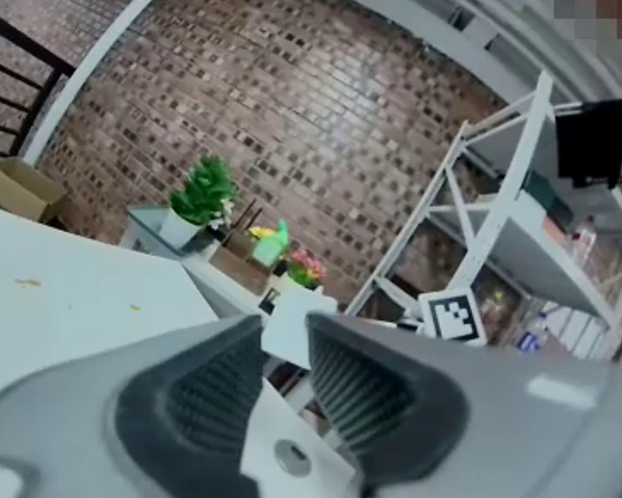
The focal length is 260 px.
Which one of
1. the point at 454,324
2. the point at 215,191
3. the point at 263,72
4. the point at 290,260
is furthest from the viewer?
the point at 263,72

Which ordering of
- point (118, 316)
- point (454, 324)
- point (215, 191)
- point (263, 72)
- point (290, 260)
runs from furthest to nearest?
point (263, 72) > point (290, 260) > point (215, 191) > point (118, 316) > point (454, 324)

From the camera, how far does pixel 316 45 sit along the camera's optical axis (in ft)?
3.756

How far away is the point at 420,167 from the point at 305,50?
0.904 meters

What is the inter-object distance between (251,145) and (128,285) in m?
1.001

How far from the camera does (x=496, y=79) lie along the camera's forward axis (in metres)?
1.224

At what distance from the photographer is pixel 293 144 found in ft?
3.995

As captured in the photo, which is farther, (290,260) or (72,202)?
(72,202)

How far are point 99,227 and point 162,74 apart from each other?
997mm

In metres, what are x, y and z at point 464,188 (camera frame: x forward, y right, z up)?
(1.299, 0.845, 0.296)

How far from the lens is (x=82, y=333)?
0.846 feet

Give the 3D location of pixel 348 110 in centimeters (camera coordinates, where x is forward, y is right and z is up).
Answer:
(121.2, 21.4, 71.4)

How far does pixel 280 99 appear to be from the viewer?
3.869 ft

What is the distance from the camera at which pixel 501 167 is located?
3.935 feet

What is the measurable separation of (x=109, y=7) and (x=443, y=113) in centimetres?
242.2

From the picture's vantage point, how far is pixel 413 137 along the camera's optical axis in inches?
49.32

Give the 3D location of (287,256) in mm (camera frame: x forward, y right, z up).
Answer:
(1033, -94, -32)

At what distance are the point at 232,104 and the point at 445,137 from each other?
3.885 ft

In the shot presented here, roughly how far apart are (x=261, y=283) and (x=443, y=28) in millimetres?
1793

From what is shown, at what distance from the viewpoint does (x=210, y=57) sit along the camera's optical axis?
3.640 feet

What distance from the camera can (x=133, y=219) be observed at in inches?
24.44

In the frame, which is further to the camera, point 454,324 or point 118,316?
point 118,316

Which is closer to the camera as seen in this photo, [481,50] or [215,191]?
[215,191]
